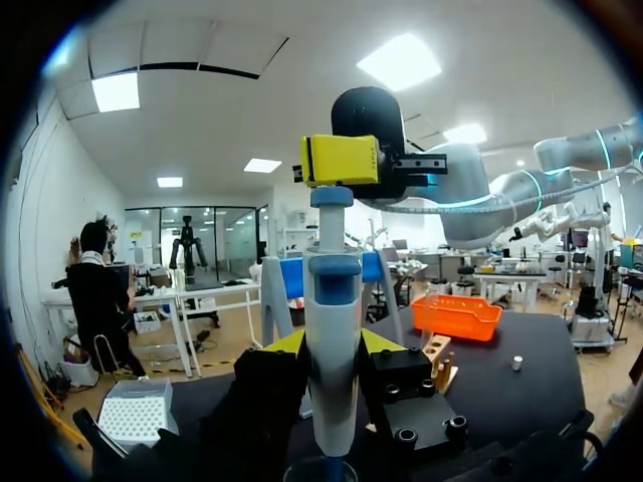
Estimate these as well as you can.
### What is the distance between the camera and the pipette at [334, 393]? In meters, please. Leave out the unit.
0.09

### If you measured straight from the pipette at [334, 393] to the spot at pixel [330, 100] with a ruler, what would you get? In meters, please. Leave out the unit.
2.52

### Which of the two, the spot at pixel [241, 338] or the spot at pixel [465, 401], is further from the camera?
spot at pixel [241, 338]

### Compute the norm of the vector from the spot at pixel [465, 401] to the spot at pixel [269, 201]. In meters, please. Leave out the unit.
5.42

### Do you think the spot at pixel [343, 372] or the spot at pixel [178, 206] is closer to the camera?
spot at pixel [343, 372]

### Pick the nearer of the spot at pixel [330, 100] and the spot at pixel [413, 250].
spot at pixel [330, 100]

